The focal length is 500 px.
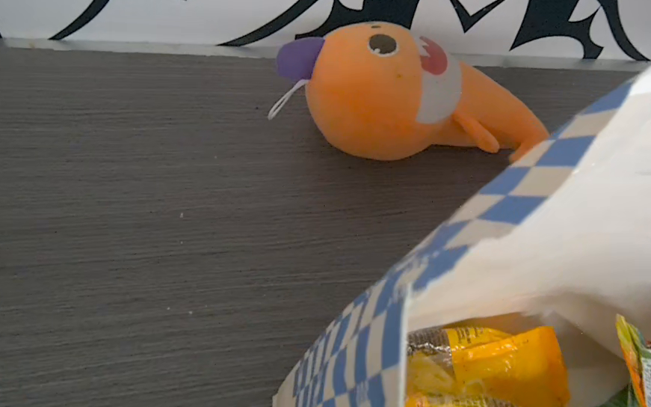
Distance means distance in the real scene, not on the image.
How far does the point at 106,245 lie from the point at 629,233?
33.8cm

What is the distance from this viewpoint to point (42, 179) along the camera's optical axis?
406 millimetres

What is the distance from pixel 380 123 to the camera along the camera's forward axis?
0.365 metres

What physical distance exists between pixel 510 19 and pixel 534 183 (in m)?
0.453

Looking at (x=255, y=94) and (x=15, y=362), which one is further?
(x=255, y=94)

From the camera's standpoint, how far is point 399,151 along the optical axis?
0.394 m

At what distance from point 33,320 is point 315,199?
206 millimetres

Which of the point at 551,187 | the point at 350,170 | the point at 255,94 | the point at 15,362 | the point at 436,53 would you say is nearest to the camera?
the point at 551,187

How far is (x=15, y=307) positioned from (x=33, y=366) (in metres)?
0.041

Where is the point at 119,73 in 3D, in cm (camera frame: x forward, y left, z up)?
(46.1, 17.6, 10.8)

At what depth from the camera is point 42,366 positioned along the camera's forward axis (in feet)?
1.117

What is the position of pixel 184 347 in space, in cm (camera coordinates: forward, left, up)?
(35.2, 9.1, -8.9)

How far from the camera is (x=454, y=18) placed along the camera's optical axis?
0.508m

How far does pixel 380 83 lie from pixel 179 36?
0.791 ft

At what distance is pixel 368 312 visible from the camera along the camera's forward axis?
4.31 inches

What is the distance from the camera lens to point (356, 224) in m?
0.409

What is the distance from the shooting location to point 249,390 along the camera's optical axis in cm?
34.1

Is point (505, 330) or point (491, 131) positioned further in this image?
point (491, 131)

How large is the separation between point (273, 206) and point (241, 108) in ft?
0.325

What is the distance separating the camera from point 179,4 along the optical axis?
18.75 inches

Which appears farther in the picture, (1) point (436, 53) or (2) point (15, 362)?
(1) point (436, 53)

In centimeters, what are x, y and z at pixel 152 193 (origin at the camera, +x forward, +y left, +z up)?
(40.8, 13.0, 0.8)

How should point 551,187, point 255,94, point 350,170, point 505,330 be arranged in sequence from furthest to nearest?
point 255,94, point 350,170, point 505,330, point 551,187
